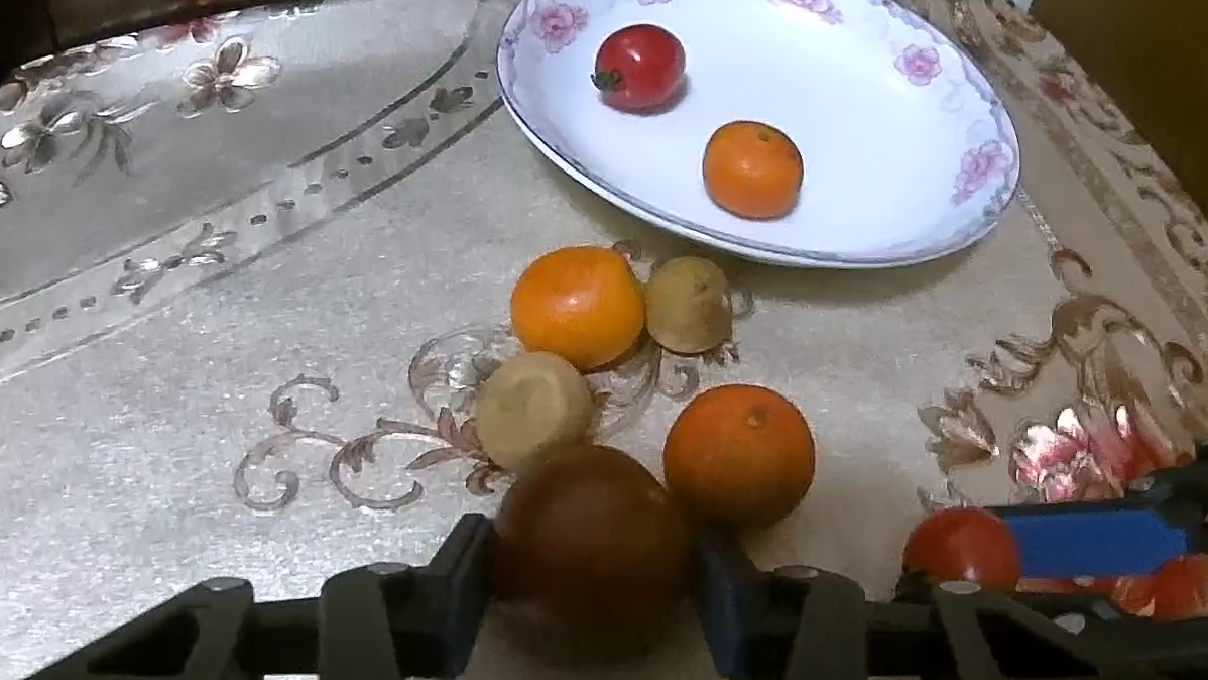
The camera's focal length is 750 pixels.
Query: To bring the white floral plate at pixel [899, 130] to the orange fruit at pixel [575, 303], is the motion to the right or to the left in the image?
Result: left
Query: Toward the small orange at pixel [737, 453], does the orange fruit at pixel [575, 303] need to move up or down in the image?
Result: down
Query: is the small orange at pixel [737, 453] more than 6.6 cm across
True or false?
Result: False.
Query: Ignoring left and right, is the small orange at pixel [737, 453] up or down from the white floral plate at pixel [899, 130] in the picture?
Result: down
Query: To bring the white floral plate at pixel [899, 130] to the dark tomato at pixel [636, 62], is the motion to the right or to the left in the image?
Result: left
